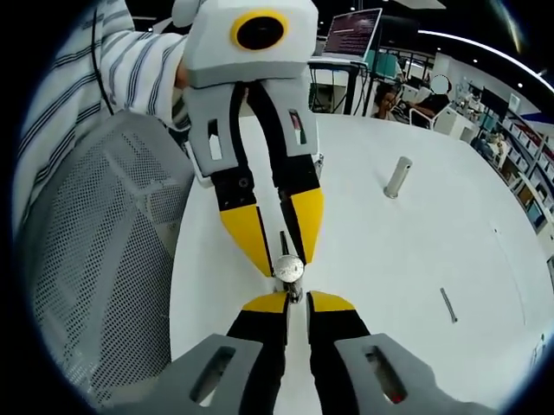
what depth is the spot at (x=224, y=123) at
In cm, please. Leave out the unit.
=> 9.4
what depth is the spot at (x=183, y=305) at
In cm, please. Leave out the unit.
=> 14.2
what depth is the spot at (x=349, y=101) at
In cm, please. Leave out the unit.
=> 67.7
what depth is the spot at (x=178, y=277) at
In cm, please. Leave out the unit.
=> 16.1
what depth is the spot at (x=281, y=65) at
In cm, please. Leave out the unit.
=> 8.5
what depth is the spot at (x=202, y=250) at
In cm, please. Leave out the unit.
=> 18.5
